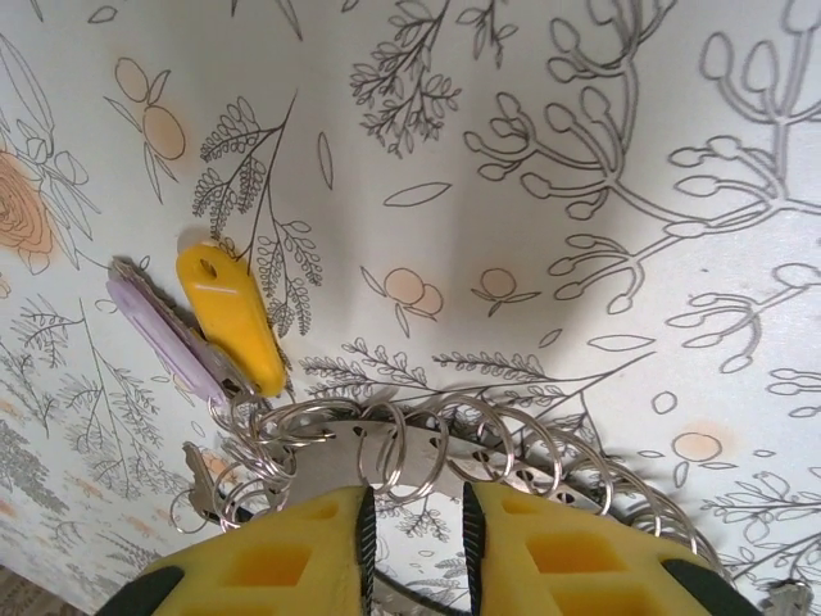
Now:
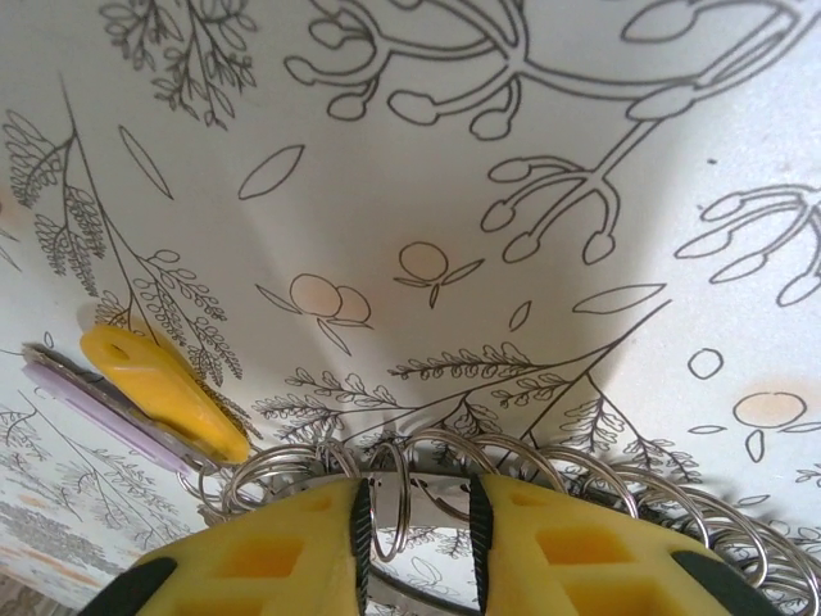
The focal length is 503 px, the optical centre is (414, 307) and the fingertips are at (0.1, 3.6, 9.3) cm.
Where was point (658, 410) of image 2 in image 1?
[622, 431]
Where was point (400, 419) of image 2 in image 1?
[423, 397]
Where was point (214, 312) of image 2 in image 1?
[314, 278]
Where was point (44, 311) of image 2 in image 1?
[158, 238]
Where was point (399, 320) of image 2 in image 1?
[460, 319]
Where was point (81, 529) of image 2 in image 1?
[40, 446]
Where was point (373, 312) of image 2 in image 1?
[443, 309]
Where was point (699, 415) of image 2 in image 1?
[649, 441]
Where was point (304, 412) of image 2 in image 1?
[343, 375]
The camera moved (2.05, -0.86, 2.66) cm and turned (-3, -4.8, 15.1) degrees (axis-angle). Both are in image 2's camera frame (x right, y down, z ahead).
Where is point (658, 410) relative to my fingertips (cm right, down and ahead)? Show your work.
Same point in image 1: (622, 431)
Lens distortion: small
With the camera's turn undone = (622, 431) rotated by (3, 4.8, -15.1) degrees = (694, 343)
Shift in y = 343 - 410 = -67 px
Pixels from centre = 343 - 307 = 36 px
Depth = (focal length × move down - pixels from centre × move ahead) / shift = (503 × (-0.86) - 36 × 2.66) / (-67) = (-432.58 - 95.76) / (-67) = -528.34 / (-67) = 7.9 cm
Right of the camera = (x - centre x) × depth / focal length = (658 - 414) × 7.9 / 503 = 3.8 cm
Down from the camera = (y - centre y) × depth / focal length = (410 - 307) × 7.9 / 503 = 1.6 cm
From the fingertips = (right, down, depth) - fingertips = (3.8, 1.6, 7.9) - (0.1, 3.6, 9.3) = (3.7, -2.0, -1.4) cm
Between the fingers? no
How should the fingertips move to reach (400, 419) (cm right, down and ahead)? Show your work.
Same point in image 1: (423, 397)
Lens distortion: small
With the camera's turn undone = (423, 397) rotated by (3, 4.8, -15.1) degrees = (484, 360)
Shift in x = 484 - 400 = 84 px
Pixels from centre = 484 - 414 = 70 px
Depth = (focal length × move right - pixels from centre × move ahead) / shift = (503 × 2.05 - 70 × 2.66) / 84 = (1031.15 - 186.2) / 84 = 844.95 / 84 = 10.1 cm
Right of the camera = (x - centre x) × depth / focal length = (400 - 414) × 10.1 / 503 = -0.3 cm
Down from the camera = (y - centre y) × depth / focal length = (419 - 307) × 10.1 / 503 = 2.2 cm
From the fingertips = (right, down, depth) - fingertips = (-0.3, 2.2, 10.1) - (0.1, 3.6, 9.3) = (-0.4, -1.4, 0.8) cm
Between the fingers? maybe
